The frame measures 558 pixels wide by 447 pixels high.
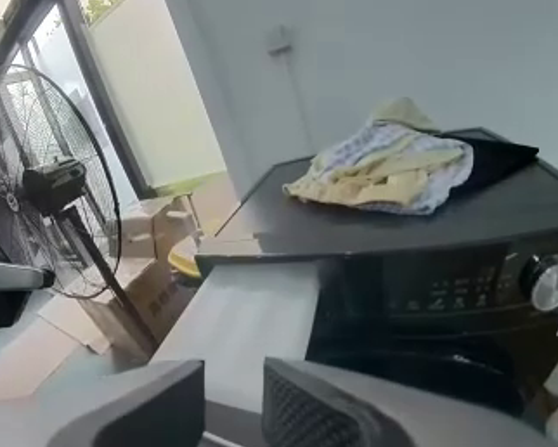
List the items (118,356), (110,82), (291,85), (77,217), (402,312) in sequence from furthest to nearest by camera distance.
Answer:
(110,82), (118,356), (291,85), (77,217), (402,312)

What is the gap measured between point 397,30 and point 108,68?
171.4cm

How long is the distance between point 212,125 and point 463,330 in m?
1.073

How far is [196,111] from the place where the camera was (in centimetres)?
138.4

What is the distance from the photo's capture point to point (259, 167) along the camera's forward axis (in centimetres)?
110.2

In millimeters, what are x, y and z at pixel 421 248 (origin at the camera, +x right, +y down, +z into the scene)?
(156, 26, 274)

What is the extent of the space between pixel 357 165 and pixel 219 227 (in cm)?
26.4

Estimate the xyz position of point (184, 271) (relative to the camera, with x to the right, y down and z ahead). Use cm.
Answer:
(-39.1, 20.0, 102.5)

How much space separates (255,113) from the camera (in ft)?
3.260

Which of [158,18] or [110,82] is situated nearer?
[158,18]

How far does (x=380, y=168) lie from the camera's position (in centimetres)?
41.4

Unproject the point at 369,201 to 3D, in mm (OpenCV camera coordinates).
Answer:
(125, -30, 358)

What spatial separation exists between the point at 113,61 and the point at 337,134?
5.020 feet

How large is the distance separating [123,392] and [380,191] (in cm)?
35.8

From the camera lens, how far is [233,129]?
41.17 inches

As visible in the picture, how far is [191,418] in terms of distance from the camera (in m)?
0.083

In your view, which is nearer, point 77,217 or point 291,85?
point 77,217

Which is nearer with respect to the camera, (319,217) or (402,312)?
(402,312)

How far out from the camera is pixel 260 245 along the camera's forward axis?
375 millimetres

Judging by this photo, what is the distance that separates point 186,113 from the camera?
55.51 inches

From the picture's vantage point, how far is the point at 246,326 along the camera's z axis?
0.300 m

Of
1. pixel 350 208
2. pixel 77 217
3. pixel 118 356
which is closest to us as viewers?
pixel 350 208

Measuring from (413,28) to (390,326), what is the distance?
89.2 centimetres
